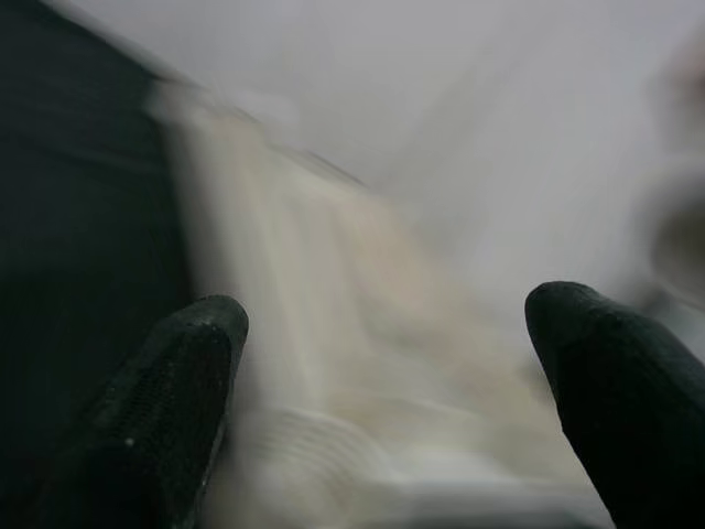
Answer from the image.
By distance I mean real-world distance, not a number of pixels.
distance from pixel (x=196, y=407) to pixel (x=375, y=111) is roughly 31 in
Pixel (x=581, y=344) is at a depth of 3 in.
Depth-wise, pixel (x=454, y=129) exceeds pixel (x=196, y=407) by 30 in.
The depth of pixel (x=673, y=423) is 2 in.
